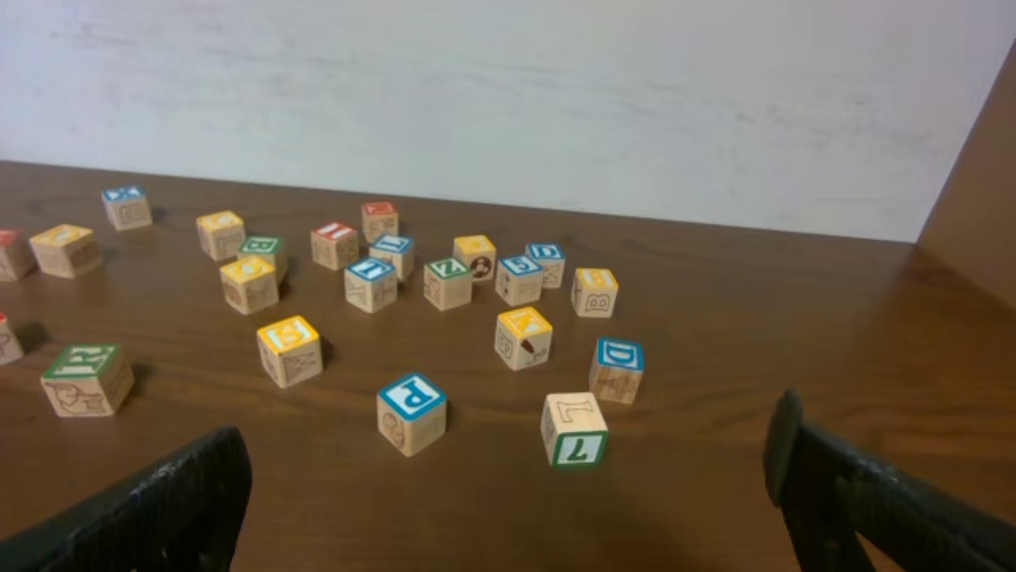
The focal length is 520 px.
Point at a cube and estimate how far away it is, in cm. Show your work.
Pixel: (573, 426)
Edges: (574, 393), (574, 467)
Size in pixels = 467 - 393 = 74 px
Actual size ~ 4.3 cm
Distance from the camera = focal length * actual size / size in pixels = 520 * 4.3 / 74 = 30.2 cm
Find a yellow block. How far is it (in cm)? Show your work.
Pixel: (291, 332)
Edges: (266, 342), (310, 326)
Size in pixels = sqrt((310 - 266)**2 + (342 - 326)**2) = 47 px
Actual size ~ 2.8 cm
Distance from the camera = focal length * actual size / size in pixels = 520 * 2.8 / 47 = 31.0 cm
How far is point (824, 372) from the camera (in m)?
0.405
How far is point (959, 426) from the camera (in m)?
0.366
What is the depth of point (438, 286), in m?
0.414
